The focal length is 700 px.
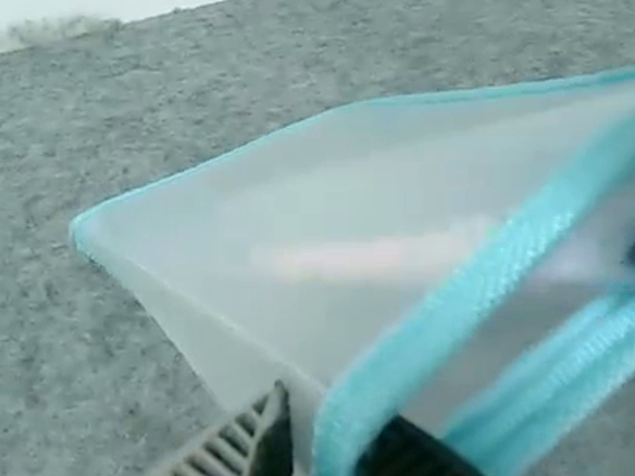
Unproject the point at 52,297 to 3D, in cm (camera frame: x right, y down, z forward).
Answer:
(-9.4, 2.1, 25.8)

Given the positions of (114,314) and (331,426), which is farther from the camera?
(114,314)

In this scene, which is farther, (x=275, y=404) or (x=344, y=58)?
(x=344, y=58)

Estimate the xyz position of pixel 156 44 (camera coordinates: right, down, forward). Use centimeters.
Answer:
(-8.8, -10.6, 40.8)

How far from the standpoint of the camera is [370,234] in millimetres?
232

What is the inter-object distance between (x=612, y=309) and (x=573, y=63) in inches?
11.11

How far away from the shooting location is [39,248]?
0.279 metres

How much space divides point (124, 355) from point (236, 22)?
9.69 inches

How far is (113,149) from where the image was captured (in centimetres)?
33.6

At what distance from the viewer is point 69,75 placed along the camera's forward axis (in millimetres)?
391

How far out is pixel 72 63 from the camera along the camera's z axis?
0.401 meters

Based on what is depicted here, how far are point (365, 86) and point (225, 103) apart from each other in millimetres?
71

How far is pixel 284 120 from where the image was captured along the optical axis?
34.8 centimetres

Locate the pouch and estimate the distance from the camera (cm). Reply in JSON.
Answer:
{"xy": [345, 227], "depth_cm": 23.7}

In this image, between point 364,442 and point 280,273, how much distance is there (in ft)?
0.400

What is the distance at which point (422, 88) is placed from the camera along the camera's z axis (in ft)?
1.181

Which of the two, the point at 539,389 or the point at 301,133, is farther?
the point at 301,133

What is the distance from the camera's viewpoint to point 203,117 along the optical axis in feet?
1.158
